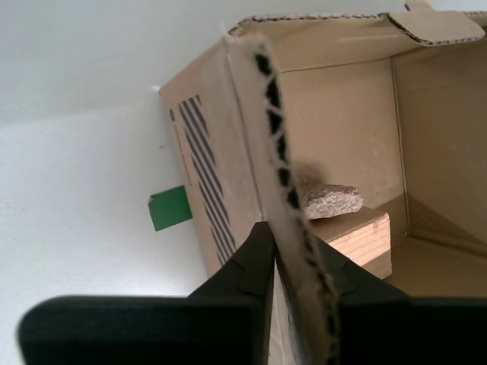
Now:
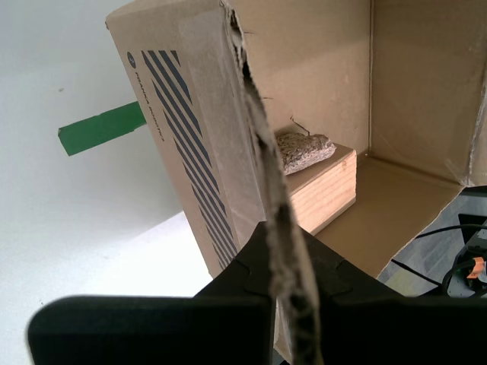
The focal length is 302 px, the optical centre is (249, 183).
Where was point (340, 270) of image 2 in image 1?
on the gripper
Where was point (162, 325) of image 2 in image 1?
on the gripper
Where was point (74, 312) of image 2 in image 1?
on the gripper
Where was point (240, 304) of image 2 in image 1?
on the gripper
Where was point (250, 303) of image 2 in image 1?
on the gripper
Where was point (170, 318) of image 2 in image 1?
on the gripper
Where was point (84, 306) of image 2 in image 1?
on the gripper
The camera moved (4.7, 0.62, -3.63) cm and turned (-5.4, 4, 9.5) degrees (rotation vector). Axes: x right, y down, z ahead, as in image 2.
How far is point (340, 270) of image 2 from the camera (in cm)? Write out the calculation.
In image 1: it moves with the camera, so can't triangulate
Estimated depth ≈ 6.8 cm
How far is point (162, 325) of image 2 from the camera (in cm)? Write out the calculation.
In image 1: it moves with the camera, so can't triangulate
Estimated depth ≈ 3.5 cm
